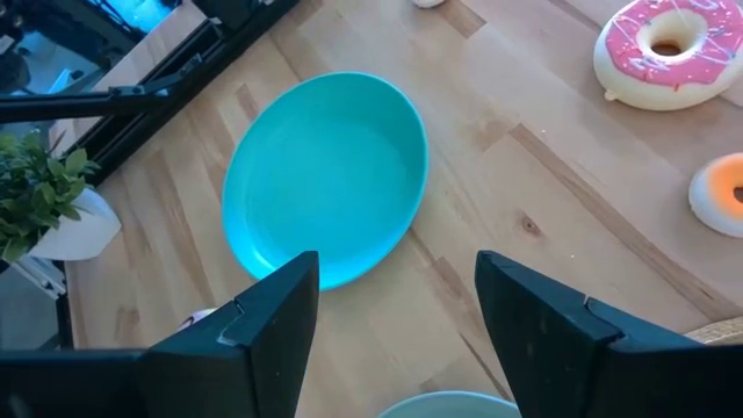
To crop the tiny orange donut near 715,202 out of the photo while keeping the pink-iced donut near 666,52, which edge should you trim from: top or bottom?
bottom
If you spun the picture half a turn, which of the pink-iced donut near 666,52 or the tiny orange donut near 715,202 would sit higher in the frame?
the tiny orange donut
